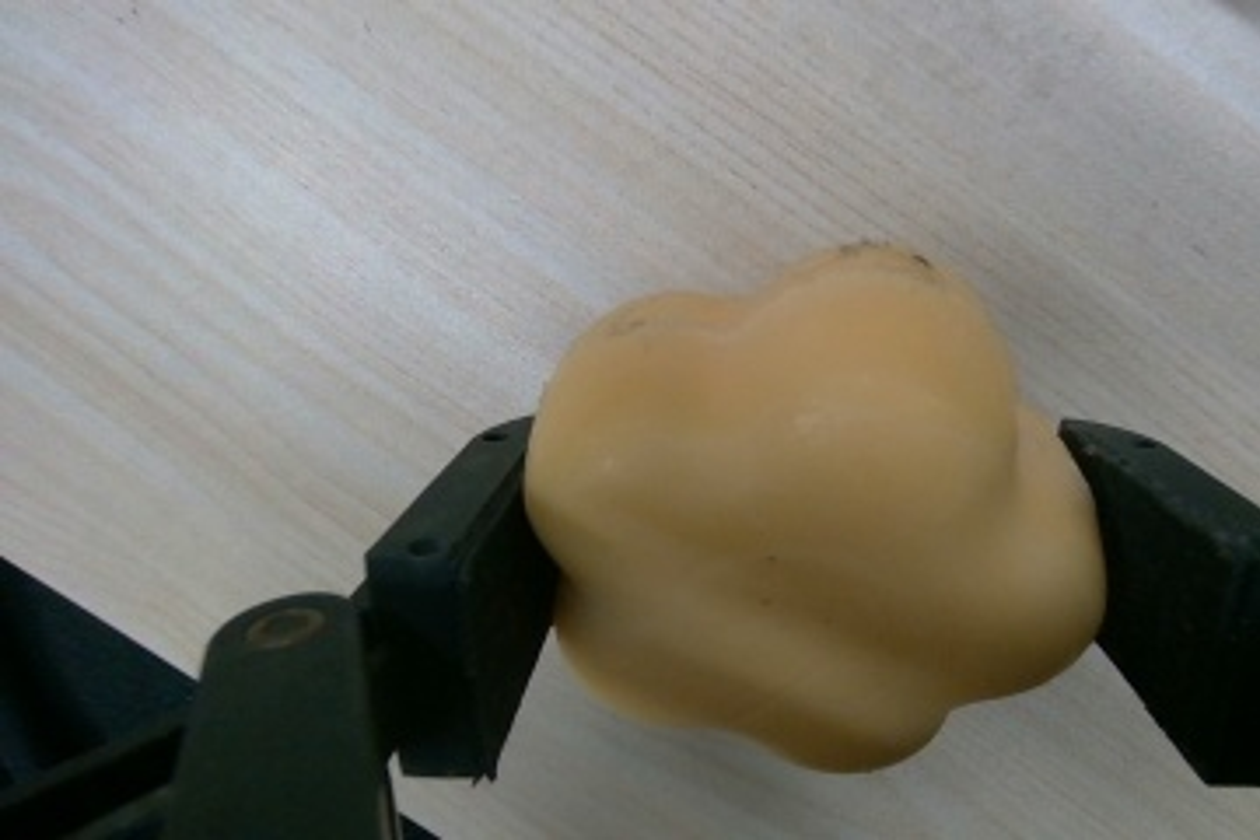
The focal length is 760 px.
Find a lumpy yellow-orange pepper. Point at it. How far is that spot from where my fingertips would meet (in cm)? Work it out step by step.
Where the fingertips would meet: pixel (800, 478), depth: about 11.2 cm
Lumpy yellow-orange pepper: pixel (810, 502), depth: about 6.9 cm
Ahead = object depth - fingertip depth = 6.9 - 11.2 = -4.3 cm
Right of the fingertips: about -0.3 cm
Down from the fingertips: about -0.1 cm
Straight-line distance = sqrt(ahead^2 + right^2 + down^2) = sqrt((-4.3)^2 + (-0.3)^2 + (-0.1)^2) = 4.3 cm
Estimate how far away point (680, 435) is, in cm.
7.2
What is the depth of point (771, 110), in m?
0.12
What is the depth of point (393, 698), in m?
0.07
